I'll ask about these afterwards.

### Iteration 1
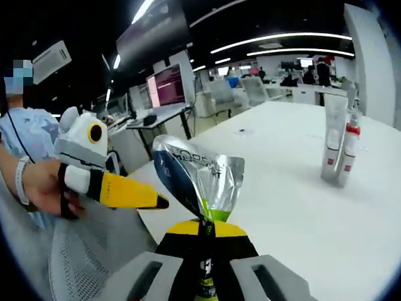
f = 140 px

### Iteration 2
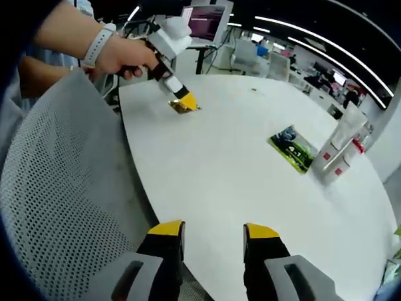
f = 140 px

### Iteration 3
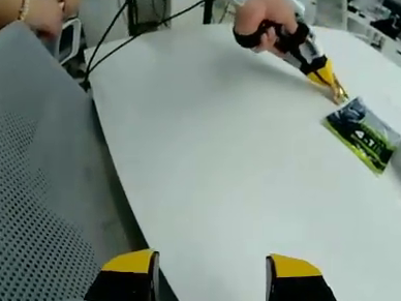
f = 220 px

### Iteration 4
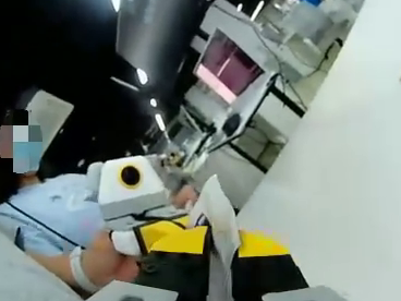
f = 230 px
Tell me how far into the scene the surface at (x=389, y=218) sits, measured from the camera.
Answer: The surface at (x=389, y=218) has a depth from the camera of 17.2 cm.
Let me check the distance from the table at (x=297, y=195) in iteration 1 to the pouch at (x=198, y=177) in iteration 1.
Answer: Taking depth into account, the table at (x=297, y=195) in iteration 1 and the pouch at (x=198, y=177) in iteration 1 are 23.9 cm apart.
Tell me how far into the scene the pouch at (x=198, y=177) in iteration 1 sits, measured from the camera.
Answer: The distance from the camera to the pouch at (x=198, y=177) in iteration 1 is 11.3 cm.
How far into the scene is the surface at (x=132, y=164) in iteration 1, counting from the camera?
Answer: The scene depth at the surface at (x=132, y=164) in iteration 1 is 175.1 cm.
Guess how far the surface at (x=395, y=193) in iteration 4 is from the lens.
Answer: Seen from the camera, the surface at (x=395, y=193) in iteration 4 lies at a depth of 18.1 cm.
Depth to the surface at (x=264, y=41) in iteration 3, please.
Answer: From the lens, the surface at (x=264, y=41) in iteration 3 is about 26.9 cm away.
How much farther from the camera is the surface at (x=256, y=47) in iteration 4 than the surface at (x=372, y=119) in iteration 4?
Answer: The depth of the surface at (x=256, y=47) in iteration 4 exceeds that of the surface at (x=372, y=119) in iteration 4 by 377.8 cm.
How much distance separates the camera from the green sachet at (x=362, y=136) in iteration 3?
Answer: From where the picture was taken, the green sachet at (x=362, y=136) in iteration 3 is about 26.0 cm away.
